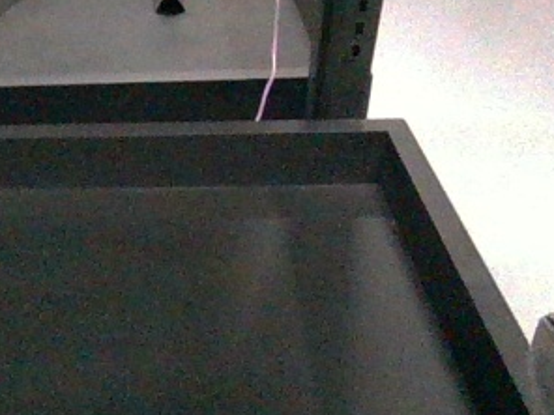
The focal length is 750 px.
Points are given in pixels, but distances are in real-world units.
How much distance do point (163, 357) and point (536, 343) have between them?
550 millimetres

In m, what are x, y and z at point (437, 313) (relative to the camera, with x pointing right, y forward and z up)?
(0.140, 0.701, -0.094)

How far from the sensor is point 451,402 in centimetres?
62.4

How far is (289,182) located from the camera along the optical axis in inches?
33.58

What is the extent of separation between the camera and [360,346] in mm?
665

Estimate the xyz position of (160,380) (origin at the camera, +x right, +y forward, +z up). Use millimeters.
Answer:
(-96, 610, -141)

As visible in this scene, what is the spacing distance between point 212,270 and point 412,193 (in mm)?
212

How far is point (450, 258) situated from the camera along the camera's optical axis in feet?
2.214

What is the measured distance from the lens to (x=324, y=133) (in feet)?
2.716

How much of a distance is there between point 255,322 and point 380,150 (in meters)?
0.273

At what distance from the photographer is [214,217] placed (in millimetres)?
796

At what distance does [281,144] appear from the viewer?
827 mm

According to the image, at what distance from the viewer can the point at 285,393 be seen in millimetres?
613

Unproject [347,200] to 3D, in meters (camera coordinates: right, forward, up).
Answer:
(0.074, 0.840, 0.008)

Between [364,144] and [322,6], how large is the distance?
0.158 m

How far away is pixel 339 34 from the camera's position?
80.8 cm
